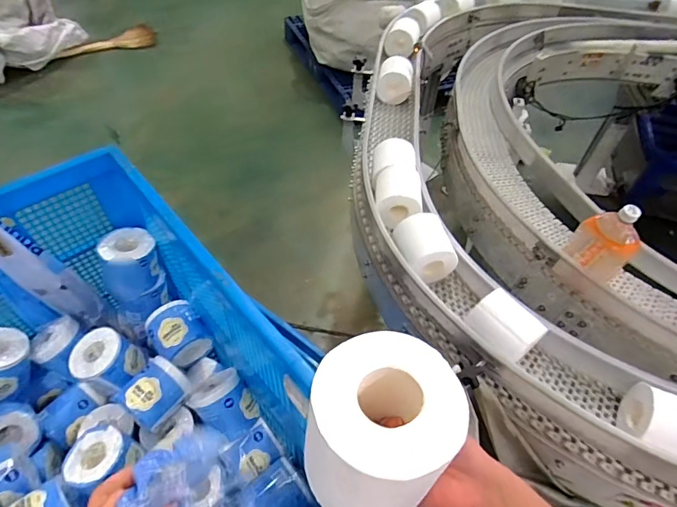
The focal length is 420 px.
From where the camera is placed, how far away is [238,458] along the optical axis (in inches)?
32.70

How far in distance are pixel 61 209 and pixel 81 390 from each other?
38.5 cm

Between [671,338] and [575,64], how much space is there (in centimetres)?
129.8

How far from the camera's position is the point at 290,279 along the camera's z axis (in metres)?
1.83

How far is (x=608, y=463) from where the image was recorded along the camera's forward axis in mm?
689

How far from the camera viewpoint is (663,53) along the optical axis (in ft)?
5.36

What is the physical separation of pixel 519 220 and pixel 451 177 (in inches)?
12.75

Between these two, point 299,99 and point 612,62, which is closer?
point 612,62

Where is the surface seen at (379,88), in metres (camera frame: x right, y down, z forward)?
(0.129, -0.513, 1.313)

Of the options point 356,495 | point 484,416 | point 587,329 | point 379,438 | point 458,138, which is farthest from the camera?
point 458,138

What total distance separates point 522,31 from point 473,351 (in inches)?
53.62

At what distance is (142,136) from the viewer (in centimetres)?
253.0

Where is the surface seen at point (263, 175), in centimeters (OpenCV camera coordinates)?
(-40.6, -42.1, 228.4)

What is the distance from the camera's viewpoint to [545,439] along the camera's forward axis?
2.365 ft

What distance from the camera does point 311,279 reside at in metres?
1.82

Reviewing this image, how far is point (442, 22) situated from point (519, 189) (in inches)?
35.51

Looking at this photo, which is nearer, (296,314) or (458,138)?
(458,138)

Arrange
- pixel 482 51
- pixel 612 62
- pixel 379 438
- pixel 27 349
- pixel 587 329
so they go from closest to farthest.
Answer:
pixel 379 438, pixel 27 349, pixel 587 329, pixel 482 51, pixel 612 62

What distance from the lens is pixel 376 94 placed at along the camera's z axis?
4.331ft

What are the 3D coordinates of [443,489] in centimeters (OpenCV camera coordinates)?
(8.3, 18.6, 33.2)

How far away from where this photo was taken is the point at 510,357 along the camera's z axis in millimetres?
715

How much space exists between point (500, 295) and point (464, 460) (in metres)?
0.47
